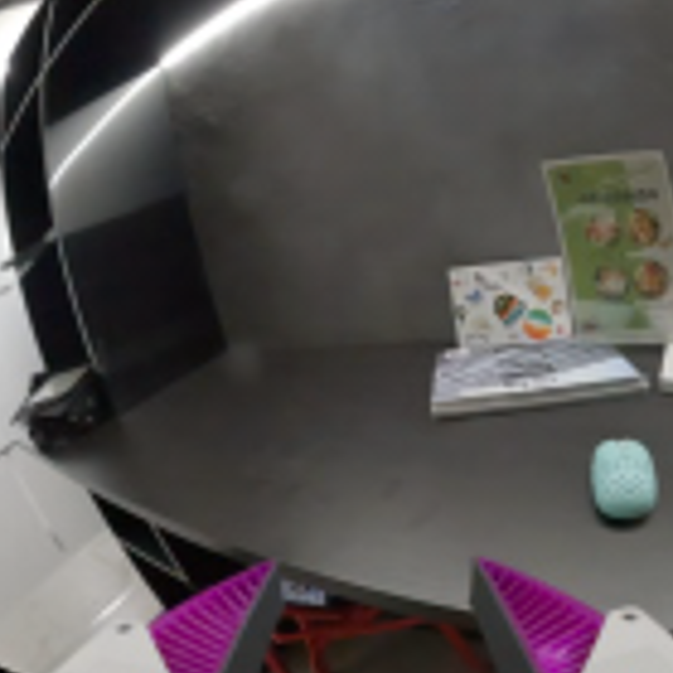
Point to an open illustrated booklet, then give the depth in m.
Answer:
(535,331), 0.689 m

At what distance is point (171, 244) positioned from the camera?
1.052 metres

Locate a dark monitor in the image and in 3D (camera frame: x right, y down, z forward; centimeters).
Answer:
[123, 288], at (-50.9, -13.1, 92.2)

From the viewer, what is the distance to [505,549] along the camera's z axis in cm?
28.6

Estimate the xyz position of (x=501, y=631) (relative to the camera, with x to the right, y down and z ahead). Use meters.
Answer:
(0.048, 0.084, 0.094)

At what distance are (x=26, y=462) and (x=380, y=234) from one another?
205.1 cm

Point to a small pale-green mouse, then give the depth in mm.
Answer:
[622,476], 277 mm

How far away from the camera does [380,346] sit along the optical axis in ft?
2.982

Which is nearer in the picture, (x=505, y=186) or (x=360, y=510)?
(x=360, y=510)

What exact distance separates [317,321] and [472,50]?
0.694 m

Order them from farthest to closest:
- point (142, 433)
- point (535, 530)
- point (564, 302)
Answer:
1. point (142, 433)
2. point (564, 302)
3. point (535, 530)

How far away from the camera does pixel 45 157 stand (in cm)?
73.0

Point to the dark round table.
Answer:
(355,443)

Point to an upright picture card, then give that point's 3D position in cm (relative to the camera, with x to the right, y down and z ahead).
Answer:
(612,225), at (42.1, -19.2, 54.3)

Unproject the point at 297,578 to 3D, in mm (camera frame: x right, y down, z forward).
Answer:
(-38, 213, 332)

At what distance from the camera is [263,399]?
760 mm

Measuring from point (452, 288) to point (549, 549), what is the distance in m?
0.538

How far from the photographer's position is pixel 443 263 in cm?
79.7

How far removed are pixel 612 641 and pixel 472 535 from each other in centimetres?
27.2

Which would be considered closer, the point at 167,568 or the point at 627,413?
the point at 627,413

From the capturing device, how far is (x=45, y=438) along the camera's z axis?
804mm

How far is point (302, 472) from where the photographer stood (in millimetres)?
484
